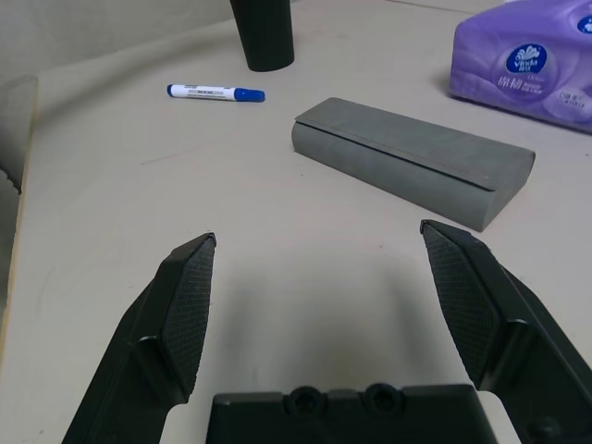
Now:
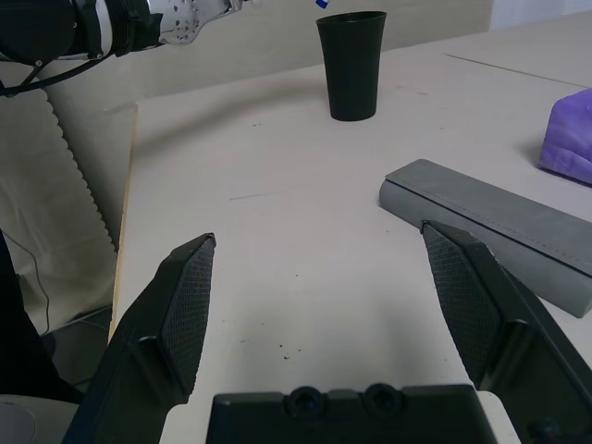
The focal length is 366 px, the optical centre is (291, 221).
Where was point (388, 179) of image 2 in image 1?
[298, 121]
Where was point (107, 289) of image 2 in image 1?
hidden
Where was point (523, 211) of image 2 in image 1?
[427, 135]
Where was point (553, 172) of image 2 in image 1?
[463, 99]
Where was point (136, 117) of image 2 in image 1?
[36, 90]
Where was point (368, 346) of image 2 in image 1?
[280, 290]
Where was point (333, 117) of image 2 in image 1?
[251, 68]
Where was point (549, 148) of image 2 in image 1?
[457, 74]
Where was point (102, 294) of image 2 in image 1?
hidden
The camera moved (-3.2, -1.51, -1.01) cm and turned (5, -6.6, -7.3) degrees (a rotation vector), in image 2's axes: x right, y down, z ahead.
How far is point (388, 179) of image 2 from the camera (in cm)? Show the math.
Same point in image 1: (298, 121)
Lens distortion: small
With the camera's turn undone = (298, 121) rotated by (-5, 6.6, 7.3) degrees = (350, 158)
Shift in x = 350 - 388 = -38 px
Pixels from centre = 350 - 291 = 59 px
Depth = (focal length × move right - pixels from centre × move ahead) / shift = (366 × (-3.2) - 59 × (-1.01)) / (-38) = (-1171.2 - (-59.59)) / (-38) = -1111.61 / (-38) = 29.3 cm
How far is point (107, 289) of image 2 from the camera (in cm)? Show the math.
Same point in image 1: hidden, so can't triangulate
Depth ≈ 126.7 cm
